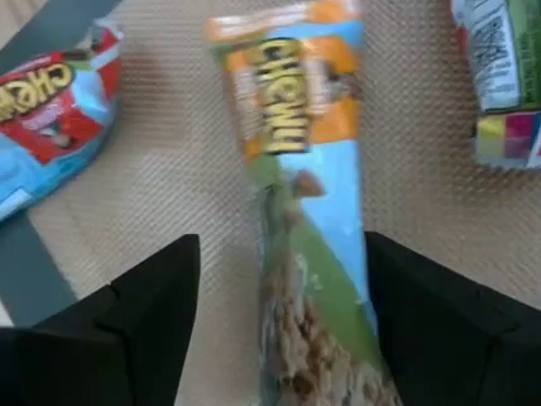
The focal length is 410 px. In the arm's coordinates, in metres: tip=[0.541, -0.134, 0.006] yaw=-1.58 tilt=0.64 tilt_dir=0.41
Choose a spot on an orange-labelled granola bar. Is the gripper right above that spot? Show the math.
Orange-labelled granola bar: pixel (300, 191)
Spot straight below the gripper: (283, 254)
Gap right in the image ≈ 0.008 m
Gap up in the image ≈ 0.012 m
Image right, in the arm's axes = (cos(yaw), sin(yaw)) = (cos(-1.58), sin(-1.58)) = (-0.009, -1.000)
Image up, in the arm's axes = (-sin(yaw), cos(yaw)) = (1.000, -0.009)
Move = gap right · image right + gap up · image up = 0.008 · (-0.009, -1.000) + 0.012 · (1.000, -0.009) = (0.012, -0.008) m
Target = tip + move = (0.541, -0.134) + (0.012, -0.008) = (0.553, -0.142) m
Distance to move = √(0.012² + (-0.008)²) = 0.014 m
Lined up (within 0.02 m)? 0.014 < 0.02, so yes
